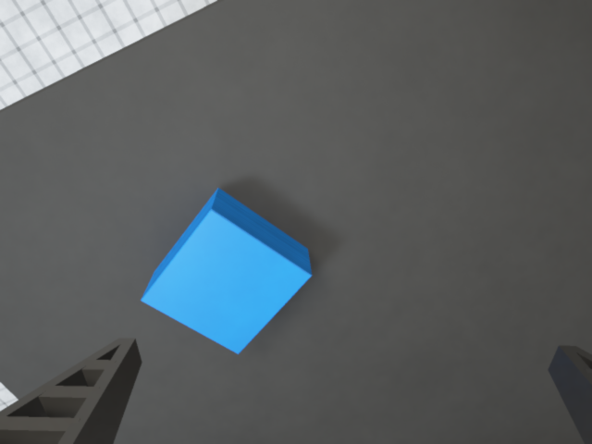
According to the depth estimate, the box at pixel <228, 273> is 328 mm from the camera.
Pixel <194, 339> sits 412 mm from the camera.
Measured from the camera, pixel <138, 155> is 331 mm away.
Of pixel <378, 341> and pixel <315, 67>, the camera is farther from pixel <378, 341>.
